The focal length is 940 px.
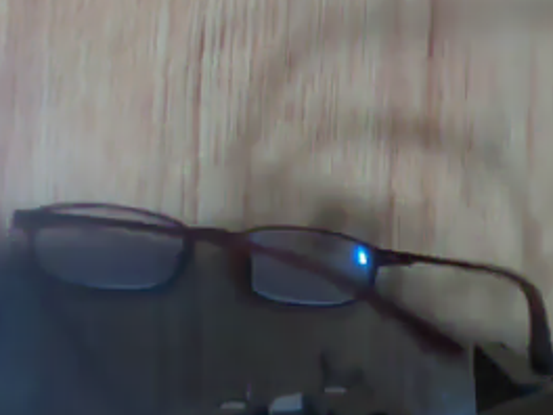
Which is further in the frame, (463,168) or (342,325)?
(463,168)

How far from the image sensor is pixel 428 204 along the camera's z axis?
0.357m

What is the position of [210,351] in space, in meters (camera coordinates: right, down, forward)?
(-0.022, 0.047, 0.313)

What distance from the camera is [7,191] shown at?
11.40 inches

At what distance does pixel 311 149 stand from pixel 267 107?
22 millimetres

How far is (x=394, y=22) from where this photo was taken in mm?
359

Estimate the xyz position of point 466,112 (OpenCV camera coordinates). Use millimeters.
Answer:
(74, -37, 369)

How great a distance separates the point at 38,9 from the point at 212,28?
0.197ft

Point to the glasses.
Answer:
[241,258]

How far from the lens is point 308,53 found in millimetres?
341

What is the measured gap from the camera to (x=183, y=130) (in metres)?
0.317

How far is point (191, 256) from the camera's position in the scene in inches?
12.36

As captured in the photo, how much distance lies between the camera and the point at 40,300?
0.291 m

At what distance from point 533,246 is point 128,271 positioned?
0.540 ft

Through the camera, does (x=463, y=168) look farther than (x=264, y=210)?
Yes

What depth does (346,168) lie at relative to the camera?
343mm

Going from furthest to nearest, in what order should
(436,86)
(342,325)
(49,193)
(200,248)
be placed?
(436,86) → (342,325) → (200,248) → (49,193)
